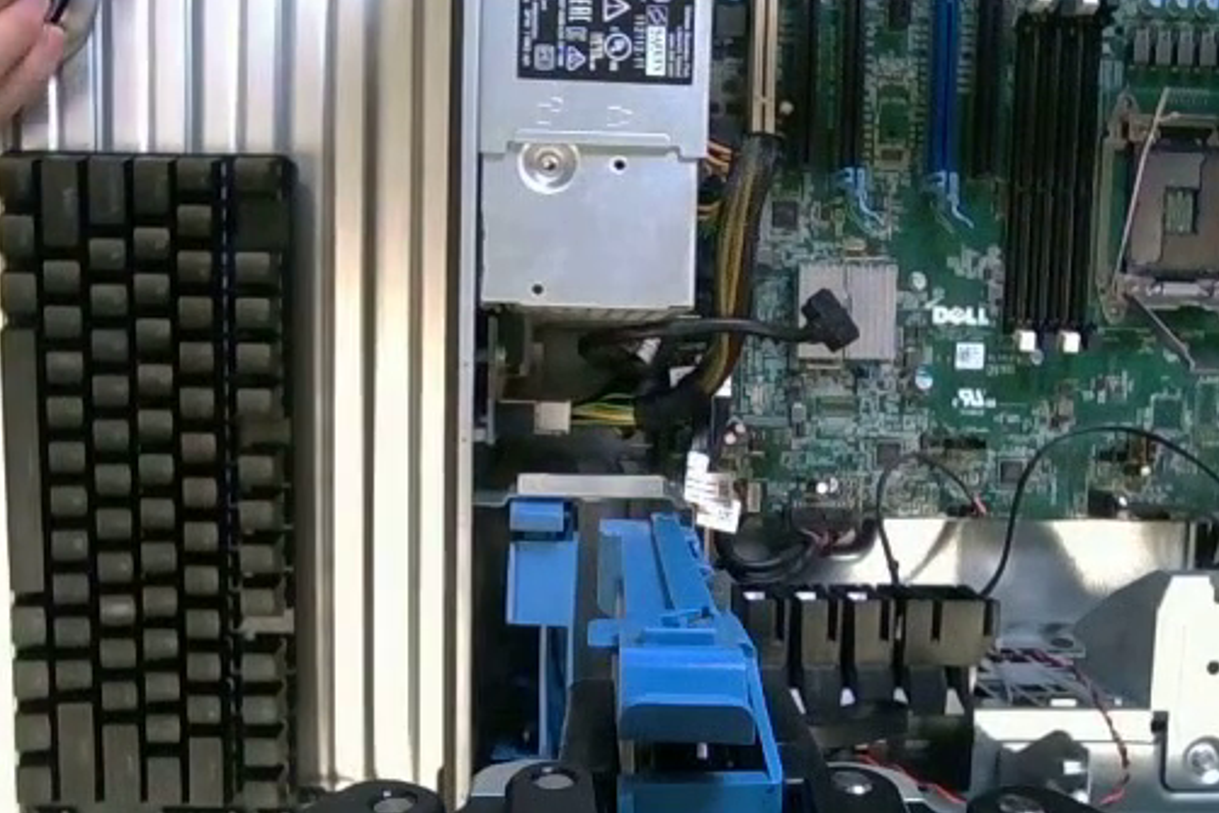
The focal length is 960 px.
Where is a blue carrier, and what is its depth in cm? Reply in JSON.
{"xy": [683, 680], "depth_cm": 12.2}
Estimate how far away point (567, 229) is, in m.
0.28
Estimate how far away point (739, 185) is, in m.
0.34
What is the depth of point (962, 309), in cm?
43.6
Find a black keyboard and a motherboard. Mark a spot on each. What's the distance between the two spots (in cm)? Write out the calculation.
Black keyboard: pixel (146, 532), depth ~ 41.7 cm
Motherboard: pixel (996, 219), depth ~ 43.3 cm
Gap across the image ~ 40.4 cm
Depth gap = 43.3 - 41.7 = 1.6 cm
Straight-line distance = sqrt(gap across the image**2 + depth gap**2) = sqrt(40.4**2 + 1.6**2) = 40.4 cm
